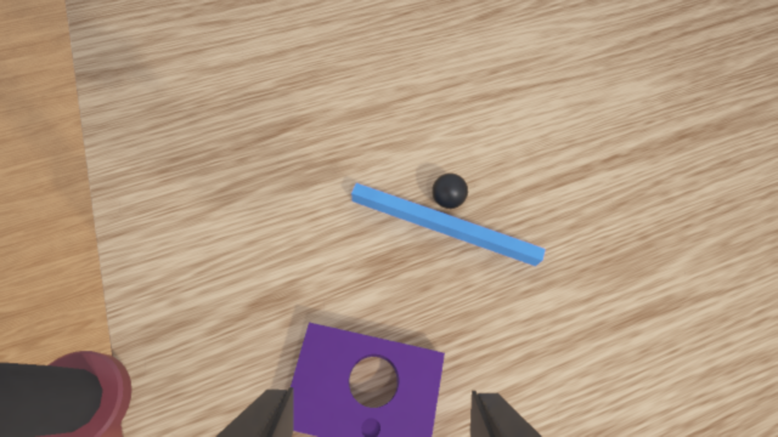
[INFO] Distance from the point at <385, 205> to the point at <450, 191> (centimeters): 7.5
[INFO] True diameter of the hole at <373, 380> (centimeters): 4.9
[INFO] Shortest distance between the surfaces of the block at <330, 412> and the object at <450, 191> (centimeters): 16.3
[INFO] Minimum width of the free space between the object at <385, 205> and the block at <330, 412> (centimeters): 13.4
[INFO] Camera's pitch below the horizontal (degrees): 66
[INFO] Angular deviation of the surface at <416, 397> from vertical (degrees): 90
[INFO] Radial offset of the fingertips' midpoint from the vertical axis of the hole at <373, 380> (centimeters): 2.5
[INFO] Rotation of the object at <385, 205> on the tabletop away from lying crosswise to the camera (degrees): 20
